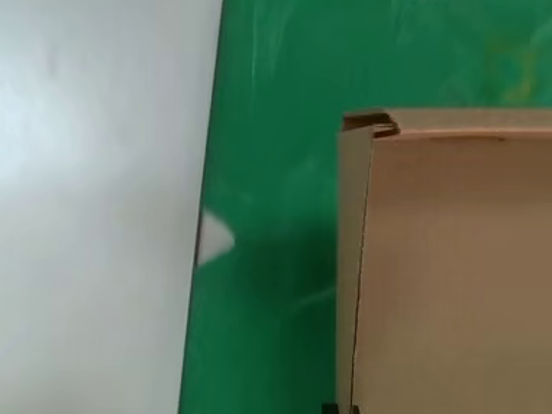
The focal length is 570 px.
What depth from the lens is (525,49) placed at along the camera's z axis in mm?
379

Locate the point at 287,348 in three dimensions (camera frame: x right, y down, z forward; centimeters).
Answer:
(0.6, 7.2, 28.8)

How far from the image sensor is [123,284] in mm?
262

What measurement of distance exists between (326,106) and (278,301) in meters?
0.109

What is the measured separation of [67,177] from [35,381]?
89 mm

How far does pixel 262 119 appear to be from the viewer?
296mm

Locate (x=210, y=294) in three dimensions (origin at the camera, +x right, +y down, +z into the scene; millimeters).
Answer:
(-31, 42, 276)

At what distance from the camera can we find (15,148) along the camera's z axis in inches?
9.84

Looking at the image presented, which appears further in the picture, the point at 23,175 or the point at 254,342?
the point at 254,342

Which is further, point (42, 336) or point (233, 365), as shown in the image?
point (233, 365)

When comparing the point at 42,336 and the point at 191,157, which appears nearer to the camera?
the point at 42,336

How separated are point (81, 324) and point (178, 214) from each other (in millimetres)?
66

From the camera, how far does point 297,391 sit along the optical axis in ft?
0.944

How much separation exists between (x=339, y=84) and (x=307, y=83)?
20 millimetres

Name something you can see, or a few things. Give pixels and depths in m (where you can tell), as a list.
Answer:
- paper box (544,330)
- white worktop (10,187): 0.247 m

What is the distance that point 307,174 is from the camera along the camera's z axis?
0.992 feet

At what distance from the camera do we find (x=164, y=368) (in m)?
0.265

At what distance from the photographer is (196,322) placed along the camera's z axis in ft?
0.891
